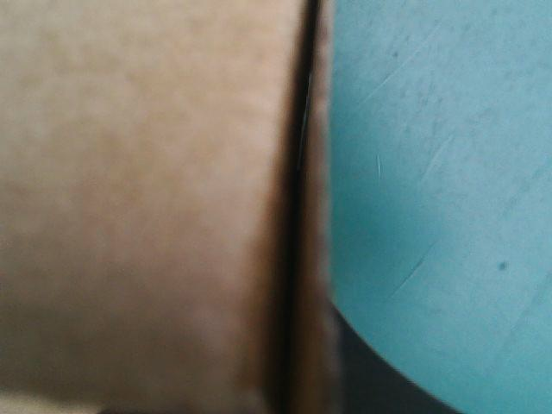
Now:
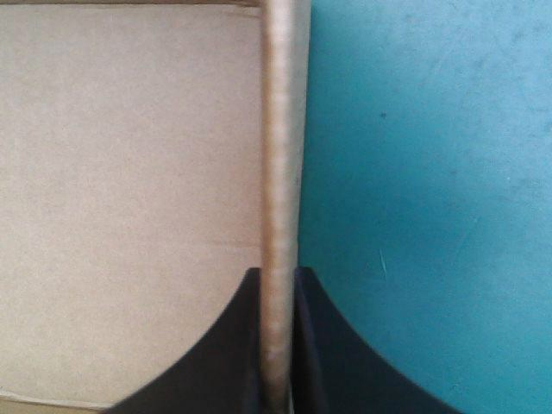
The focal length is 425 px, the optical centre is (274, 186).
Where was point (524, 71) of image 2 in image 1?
[498, 29]
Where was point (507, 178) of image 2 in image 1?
[478, 105]
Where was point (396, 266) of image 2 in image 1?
[389, 166]
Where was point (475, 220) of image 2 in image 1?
[452, 134]
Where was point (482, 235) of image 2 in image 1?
[455, 146]
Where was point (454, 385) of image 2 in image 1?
[420, 265]
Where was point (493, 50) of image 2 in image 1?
[479, 12]
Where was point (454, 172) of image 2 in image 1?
[442, 97]
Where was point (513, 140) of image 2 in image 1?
[485, 77]
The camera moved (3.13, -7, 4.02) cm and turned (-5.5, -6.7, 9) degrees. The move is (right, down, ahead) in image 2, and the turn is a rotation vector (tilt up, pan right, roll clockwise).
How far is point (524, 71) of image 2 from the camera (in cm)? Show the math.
In image 1: (498, 29)
Lens distortion: small
Corrected for the turn = (498, 29) rotated by (5.5, 6.7, -9) degrees = (544, -75)
Disparity in y = -75 − 71 = -146 px
Pixels from centre = -75 − 186 = -261 px
Depth = (focal length × move down − pixels from centre × move ahead) ÷ disparity = (425 × (-7) − (-261) × 4.02) ÷ (-146) = (-2975 − (-1049.22)) ÷ (-146) = -1925.78 ÷ (-146) = 13.2 cm
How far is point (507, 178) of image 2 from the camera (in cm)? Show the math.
In image 1: (478, 105)
Lens distortion: small
Corrected for the turn = (478, 105) rotated by (5.5, 6.7, -9) degrees = (529, 17)
Disparity in y = 17 − 178 = -161 px
Pixels from centre = 17 − 186 = -169 px
Depth = (focal length × move down − pixels from centre × move ahead) ÷ disparity = (425 × (-7) − (-169) × 4.02) ÷ (-161) = (-2975 − (-679.38)) ÷ (-161) = -2295.62 ÷ (-161) = 14.3 cm
